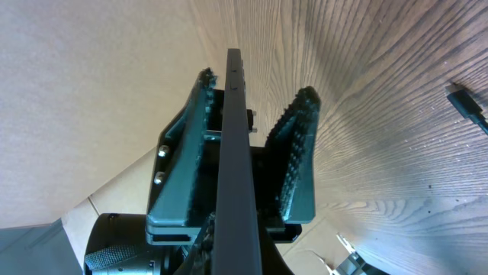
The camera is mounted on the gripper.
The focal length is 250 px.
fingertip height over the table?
0.180 m.
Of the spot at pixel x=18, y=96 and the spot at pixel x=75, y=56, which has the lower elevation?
The spot at pixel x=75, y=56.
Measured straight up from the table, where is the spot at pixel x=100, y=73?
0.234 m.
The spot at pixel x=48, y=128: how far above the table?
0.398 m.
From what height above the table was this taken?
0.172 m.
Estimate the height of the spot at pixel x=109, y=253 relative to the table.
0.278 m.
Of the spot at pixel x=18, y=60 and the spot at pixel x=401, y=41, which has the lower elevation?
The spot at pixel x=401, y=41.
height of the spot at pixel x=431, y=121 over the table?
0.000 m.
